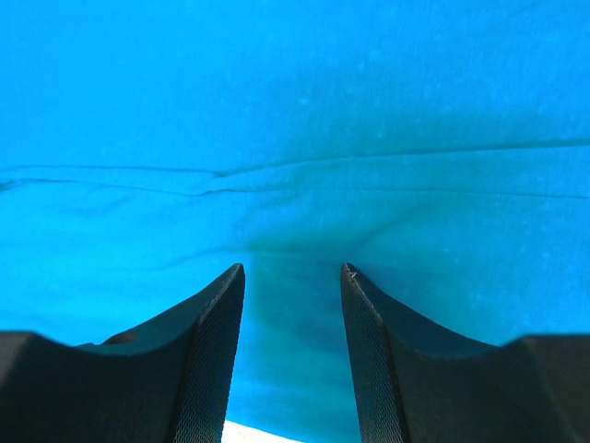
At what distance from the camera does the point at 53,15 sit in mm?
173

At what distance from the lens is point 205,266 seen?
16.7 cm

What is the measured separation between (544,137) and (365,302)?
0.077 m

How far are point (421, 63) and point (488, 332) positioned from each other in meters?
0.099

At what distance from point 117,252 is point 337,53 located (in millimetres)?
144

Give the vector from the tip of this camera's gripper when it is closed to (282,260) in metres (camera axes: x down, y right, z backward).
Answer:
(-0.004, -0.004, -0.006)

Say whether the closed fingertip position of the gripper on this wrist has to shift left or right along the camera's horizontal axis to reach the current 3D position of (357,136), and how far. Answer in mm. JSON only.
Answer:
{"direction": "right", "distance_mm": 24}

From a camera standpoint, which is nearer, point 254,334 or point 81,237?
point 254,334

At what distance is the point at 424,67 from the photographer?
12.3 centimetres

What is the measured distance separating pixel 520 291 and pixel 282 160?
0.098 meters

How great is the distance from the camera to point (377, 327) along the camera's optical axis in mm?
84

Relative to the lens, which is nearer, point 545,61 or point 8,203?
point 545,61

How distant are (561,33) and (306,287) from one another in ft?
0.403

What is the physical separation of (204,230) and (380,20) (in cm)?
10.8

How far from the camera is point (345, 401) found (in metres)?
0.158

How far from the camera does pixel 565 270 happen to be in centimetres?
11.8

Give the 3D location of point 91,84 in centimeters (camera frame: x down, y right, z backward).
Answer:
(-6.8, -9.9, -17.3)

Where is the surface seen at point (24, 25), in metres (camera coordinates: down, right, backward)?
(-0.101, -0.136, -0.180)

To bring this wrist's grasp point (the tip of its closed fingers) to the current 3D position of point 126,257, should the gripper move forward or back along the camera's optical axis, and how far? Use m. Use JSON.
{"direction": "forward", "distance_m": 0.037}

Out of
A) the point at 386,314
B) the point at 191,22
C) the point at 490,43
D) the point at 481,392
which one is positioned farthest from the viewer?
the point at 191,22

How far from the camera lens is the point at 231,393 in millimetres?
178

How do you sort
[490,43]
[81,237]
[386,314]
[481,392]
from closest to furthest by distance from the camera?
[481,392]
[386,314]
[490,43]
[81,237]

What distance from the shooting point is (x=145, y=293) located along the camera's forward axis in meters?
0.189

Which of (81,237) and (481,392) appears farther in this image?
(81,237)

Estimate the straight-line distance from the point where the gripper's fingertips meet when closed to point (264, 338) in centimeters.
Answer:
3.9

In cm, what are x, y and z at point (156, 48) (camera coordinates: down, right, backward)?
(-7.8, -6.1, -15.8)

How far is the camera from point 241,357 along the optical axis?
172 millimetres
